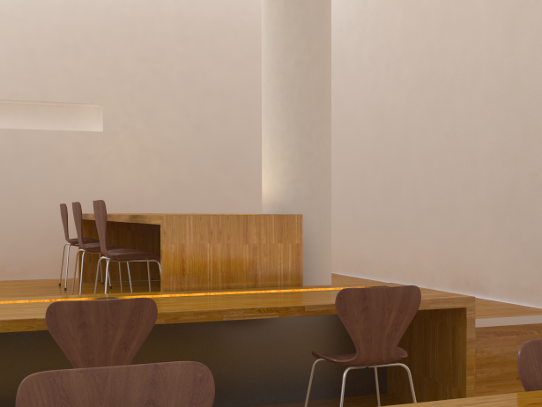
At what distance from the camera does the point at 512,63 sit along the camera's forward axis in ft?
17.4

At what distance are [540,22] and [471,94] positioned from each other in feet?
2.64

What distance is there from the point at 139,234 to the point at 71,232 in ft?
2.44

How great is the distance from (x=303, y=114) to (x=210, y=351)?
1544 mm

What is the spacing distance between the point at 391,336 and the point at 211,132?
4881 mm

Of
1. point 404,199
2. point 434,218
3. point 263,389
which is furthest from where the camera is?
point 404,199

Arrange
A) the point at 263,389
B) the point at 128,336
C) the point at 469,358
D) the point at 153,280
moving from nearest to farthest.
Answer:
1. the point at 128,336
2. the point at 469,358
3. the point at 263,389
4. the point at 153,280

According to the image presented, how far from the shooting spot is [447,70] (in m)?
6.02

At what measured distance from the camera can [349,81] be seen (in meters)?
7.54

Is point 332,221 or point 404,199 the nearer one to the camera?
point 404,199

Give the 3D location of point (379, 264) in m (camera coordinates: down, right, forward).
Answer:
(0.55, 0.97, 6.97)

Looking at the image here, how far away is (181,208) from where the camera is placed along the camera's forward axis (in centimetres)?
767

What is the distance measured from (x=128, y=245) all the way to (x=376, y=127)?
2.46m

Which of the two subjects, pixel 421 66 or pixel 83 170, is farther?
pixel 83 170

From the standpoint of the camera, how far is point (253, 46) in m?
7.95

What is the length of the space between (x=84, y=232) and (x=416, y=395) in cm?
377

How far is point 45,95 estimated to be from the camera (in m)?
7.20

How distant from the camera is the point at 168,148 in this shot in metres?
7.62

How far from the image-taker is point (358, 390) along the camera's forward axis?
4.20m

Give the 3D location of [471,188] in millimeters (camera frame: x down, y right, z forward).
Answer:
(-105, 1460, 5714)

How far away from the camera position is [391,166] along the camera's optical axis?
6784mm

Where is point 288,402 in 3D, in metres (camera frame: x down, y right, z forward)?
(1.04, 0.09, 4.05)

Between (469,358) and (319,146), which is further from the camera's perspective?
(319,146)
